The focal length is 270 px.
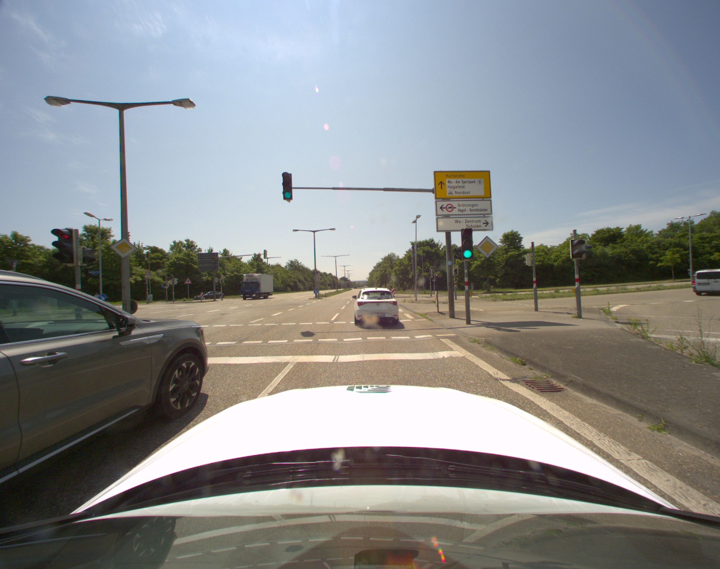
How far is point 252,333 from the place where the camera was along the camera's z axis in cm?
914

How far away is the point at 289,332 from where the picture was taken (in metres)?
9.18

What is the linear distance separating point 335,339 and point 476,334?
4061 mm

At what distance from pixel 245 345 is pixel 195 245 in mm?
63522

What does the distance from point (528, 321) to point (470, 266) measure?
140ft

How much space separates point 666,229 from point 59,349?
103 meters

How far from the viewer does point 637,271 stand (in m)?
51.7

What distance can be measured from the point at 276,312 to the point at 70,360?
1445 centimetres

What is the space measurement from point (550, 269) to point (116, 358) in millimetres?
60984

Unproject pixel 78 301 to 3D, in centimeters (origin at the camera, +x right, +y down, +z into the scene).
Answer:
(-240, 15, 226)

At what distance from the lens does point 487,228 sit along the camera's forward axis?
472 inches

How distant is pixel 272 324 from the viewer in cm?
1119

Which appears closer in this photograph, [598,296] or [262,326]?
[262,326]

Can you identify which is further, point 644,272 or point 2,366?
point 644,272

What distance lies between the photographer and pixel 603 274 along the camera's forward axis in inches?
1991

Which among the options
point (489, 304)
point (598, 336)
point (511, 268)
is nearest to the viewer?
point (598, 336)

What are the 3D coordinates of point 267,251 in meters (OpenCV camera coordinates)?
(-12.85, -4.10, 35.40)

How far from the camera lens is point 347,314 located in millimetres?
14566

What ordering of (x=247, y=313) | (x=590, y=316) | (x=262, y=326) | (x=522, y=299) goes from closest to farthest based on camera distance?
(x=262, y=326) < (x=590, y=316) < (x=247, y=313) < (x=522, y=299)

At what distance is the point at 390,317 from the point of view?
9651 mm

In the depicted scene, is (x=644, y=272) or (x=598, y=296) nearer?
(x=598, y=296)

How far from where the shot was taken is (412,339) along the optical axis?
749 cm

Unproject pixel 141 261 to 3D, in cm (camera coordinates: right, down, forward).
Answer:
(-4067, -385, 4900)
